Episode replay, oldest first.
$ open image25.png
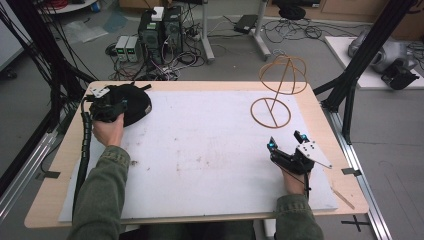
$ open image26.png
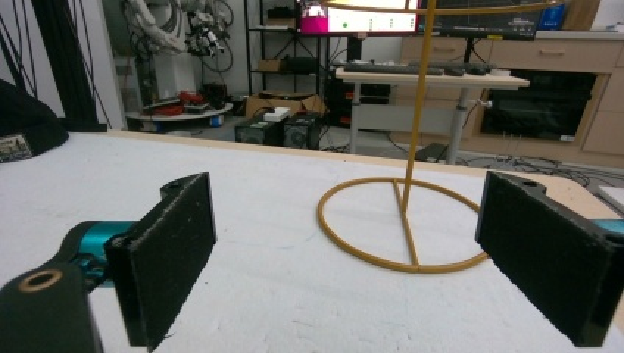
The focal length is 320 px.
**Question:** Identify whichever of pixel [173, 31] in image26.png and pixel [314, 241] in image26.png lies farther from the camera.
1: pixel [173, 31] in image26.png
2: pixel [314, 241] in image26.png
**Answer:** 1

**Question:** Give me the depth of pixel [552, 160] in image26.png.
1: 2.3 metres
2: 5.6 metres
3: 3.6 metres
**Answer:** 1

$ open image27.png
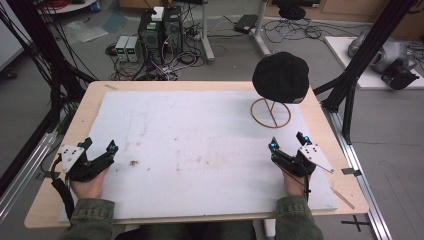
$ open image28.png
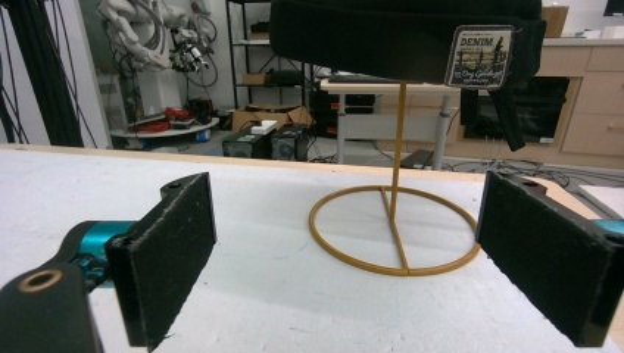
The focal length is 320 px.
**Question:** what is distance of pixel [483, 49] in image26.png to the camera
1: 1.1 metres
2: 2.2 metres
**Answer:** 2

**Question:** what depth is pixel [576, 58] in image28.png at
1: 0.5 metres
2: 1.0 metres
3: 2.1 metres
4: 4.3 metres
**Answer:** 3

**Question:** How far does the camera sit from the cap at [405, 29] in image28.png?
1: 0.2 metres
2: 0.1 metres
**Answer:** 1

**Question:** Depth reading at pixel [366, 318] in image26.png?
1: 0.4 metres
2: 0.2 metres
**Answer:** 2

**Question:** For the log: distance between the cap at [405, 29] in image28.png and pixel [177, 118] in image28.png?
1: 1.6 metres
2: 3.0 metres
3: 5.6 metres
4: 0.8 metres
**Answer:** 2

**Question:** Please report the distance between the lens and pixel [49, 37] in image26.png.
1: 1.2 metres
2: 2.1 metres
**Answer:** 1

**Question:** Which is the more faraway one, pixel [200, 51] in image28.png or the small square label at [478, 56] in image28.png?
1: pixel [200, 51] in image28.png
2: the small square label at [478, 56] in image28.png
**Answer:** 1

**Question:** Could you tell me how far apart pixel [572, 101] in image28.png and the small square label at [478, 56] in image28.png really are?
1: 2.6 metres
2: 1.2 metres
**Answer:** 1

